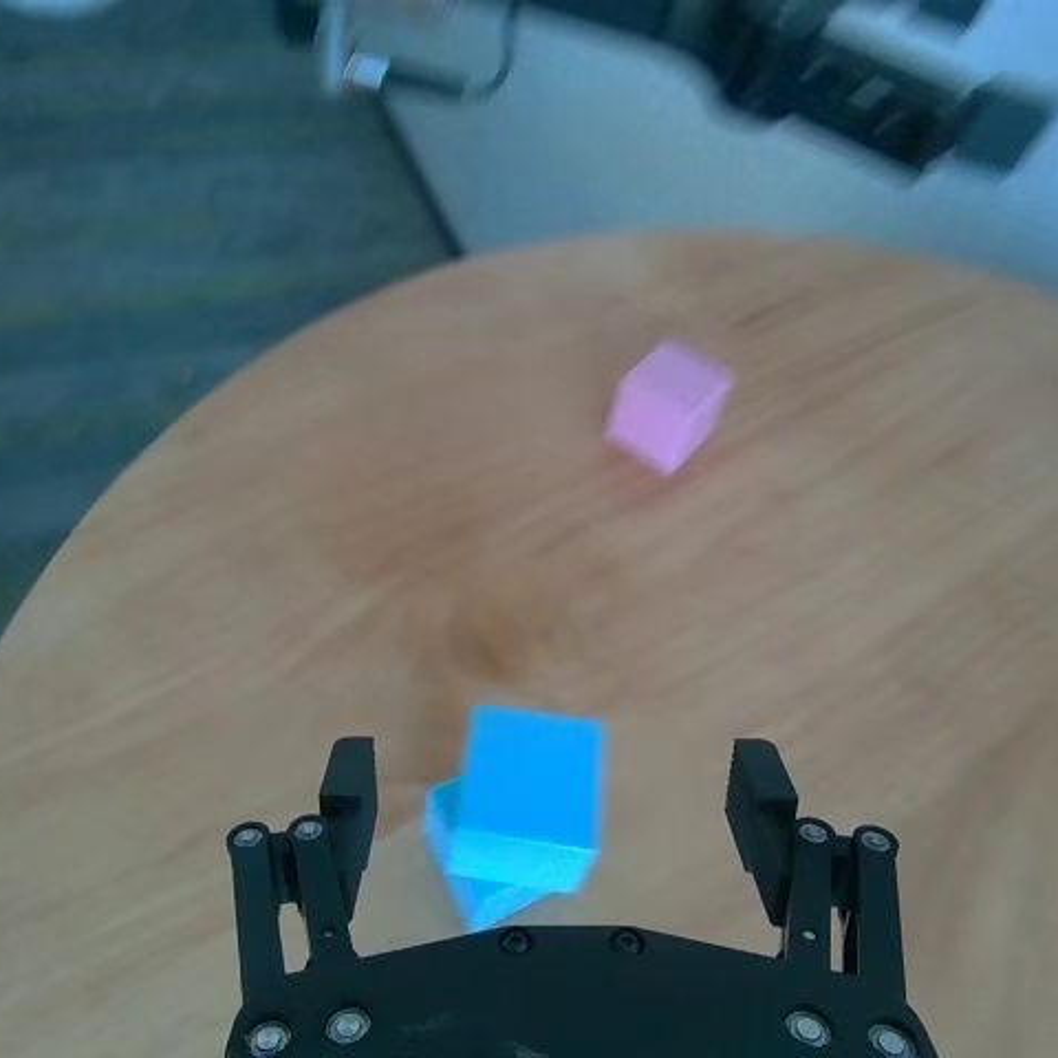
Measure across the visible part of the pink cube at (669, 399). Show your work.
Actual span ≈ 4.4 cm
Edge pixels: (637, 457), (696, 353)
Span in the image = √((696 - 637)² + (457 - 353)²) = 120 px
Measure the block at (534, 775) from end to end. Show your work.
Actual span ≈ 3.8 cm
Edge pixels: (516, 884), (545, 715)
Span in the image = √((545 - 516)² + (884 - 715)²) = 171 px
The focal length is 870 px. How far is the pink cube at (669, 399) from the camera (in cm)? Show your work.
Distance = focal length × actual span / span in the image = 870 × 4.4 / 120 = 31.9 cm
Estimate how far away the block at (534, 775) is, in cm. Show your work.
Distance = focal length × actual span / span in the image = 870 × 3.8 / 171 = 19.3 cm
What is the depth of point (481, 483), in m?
0.317
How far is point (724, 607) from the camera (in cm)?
29.4
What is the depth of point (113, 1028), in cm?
20.3
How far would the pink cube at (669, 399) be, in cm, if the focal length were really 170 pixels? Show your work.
Distance = focal length × actual span / span in the image = 170 × 4.4 / 120 = 6.2 cm
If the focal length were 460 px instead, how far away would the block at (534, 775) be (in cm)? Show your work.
Distance = focal length × actual span / span in the image = 460 × 3.8 / 171 = 10.2 cm
